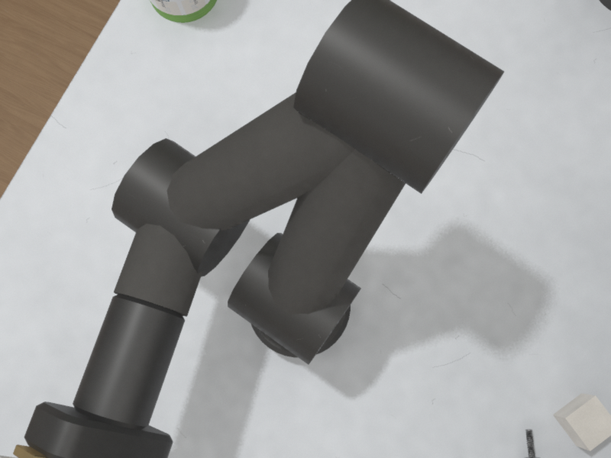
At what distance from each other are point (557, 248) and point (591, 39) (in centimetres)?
20.6

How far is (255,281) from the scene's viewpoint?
0.467m

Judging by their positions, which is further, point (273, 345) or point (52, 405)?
point (273, 345)

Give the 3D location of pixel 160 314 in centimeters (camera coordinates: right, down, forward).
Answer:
(-9.2, 5.4, 43.1)

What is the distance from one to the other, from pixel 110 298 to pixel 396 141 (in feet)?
1.306

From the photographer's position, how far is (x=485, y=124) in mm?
634

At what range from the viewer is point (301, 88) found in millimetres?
306

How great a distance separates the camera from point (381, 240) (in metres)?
0.617

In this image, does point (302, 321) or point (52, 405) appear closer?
point (52, 405)

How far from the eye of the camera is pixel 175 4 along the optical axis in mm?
627

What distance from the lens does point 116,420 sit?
1.358 feet

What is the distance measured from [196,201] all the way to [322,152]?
11.2 centimetres

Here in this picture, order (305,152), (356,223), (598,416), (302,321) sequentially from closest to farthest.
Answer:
1. (305,152)
2. (356,223)
3. (302,321)
4. (598,416)

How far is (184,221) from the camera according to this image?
0.433 m

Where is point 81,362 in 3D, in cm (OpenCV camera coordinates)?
(-20.0, 11.9, 60.6)

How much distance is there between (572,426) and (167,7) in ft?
1.677

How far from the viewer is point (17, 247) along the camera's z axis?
626 mm
